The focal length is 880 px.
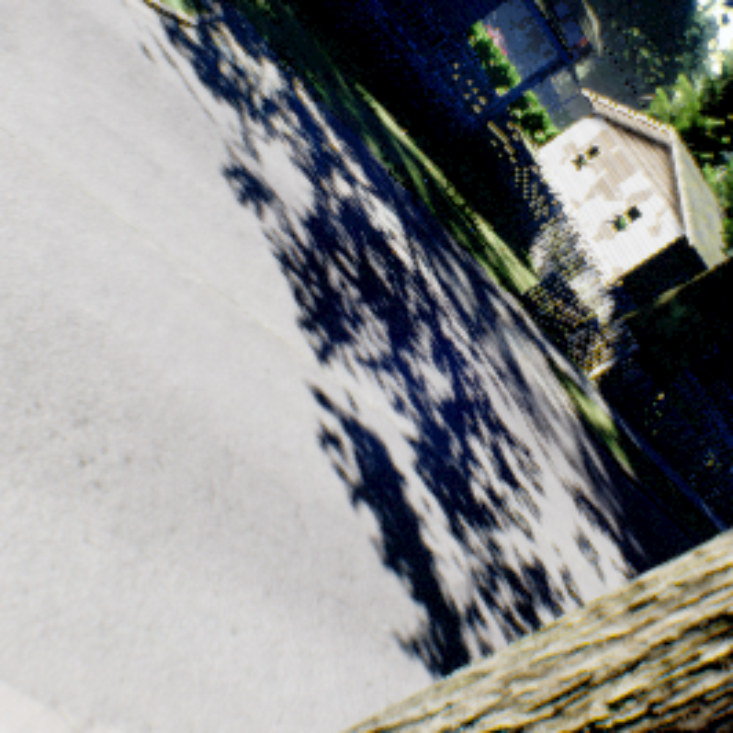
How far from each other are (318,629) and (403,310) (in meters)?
6.75

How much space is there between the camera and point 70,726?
508cm

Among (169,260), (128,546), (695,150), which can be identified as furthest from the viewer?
(695,150)

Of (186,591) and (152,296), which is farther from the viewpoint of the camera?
(152,296)

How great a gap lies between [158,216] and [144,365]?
202 centimetres

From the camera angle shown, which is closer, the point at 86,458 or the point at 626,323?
the point at 86,458

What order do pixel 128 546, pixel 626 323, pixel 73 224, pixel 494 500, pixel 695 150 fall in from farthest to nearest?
pixel 695 150, pixel 626 323, pixel 494 500, pixel 73 224, pixel 128 546

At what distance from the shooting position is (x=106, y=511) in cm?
605

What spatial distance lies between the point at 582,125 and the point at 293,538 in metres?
38.3

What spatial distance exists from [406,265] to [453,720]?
11452 millimetres

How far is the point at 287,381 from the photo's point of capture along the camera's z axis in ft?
29.7

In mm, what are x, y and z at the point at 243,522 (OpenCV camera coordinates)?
(-891, 1107, 7220)

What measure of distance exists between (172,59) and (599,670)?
381 inches

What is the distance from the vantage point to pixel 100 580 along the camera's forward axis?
573 centimetres

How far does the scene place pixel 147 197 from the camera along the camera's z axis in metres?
8.62

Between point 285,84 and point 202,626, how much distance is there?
10.5 metres

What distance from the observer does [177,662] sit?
592cm

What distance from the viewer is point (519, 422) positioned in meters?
15.3

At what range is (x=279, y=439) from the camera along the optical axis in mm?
8322

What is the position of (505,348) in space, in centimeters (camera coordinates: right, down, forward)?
(279, -46, 1734)

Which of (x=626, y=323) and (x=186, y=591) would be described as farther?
(x=626, y=323)

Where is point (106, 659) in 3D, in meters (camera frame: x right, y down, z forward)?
(-1.40, 1.55, 5.48)

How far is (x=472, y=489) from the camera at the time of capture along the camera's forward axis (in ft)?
38.5
